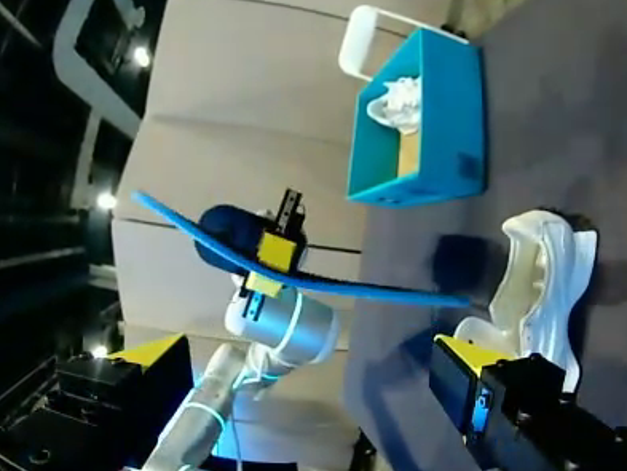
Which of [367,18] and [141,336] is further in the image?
[141,336]

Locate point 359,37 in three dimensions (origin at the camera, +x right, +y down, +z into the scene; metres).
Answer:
(0.263, -1.111, 1.649)

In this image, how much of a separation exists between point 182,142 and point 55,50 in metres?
3.480

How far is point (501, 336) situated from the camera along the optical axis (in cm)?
33.3

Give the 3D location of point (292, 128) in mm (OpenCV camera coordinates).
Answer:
(-127, -653, 1986)

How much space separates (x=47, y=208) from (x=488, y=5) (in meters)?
5.769

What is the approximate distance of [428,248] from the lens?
2.317 feet

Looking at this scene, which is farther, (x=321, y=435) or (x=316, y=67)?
(x=321, y=435)

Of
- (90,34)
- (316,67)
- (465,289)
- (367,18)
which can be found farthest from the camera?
(90,34)

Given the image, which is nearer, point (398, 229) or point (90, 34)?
point (398, 229)

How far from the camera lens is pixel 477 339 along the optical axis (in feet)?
1.082

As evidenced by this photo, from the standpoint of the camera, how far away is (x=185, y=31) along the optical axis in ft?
5.436

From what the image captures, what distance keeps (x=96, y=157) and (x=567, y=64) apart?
245.28 inches

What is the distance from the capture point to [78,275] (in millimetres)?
4988

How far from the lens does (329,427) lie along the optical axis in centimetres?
219.6

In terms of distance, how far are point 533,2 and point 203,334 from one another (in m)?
2.267

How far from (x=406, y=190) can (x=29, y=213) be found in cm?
514.7

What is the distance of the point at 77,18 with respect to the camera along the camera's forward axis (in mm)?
3064

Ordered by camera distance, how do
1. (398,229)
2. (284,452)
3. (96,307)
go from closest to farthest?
(398,229) < (284,452) < (96,307)

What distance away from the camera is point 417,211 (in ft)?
2.545

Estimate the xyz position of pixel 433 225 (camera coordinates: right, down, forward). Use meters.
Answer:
(0.258, -0.019, 0.695)

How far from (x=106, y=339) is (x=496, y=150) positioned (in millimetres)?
6747

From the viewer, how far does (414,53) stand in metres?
0.596
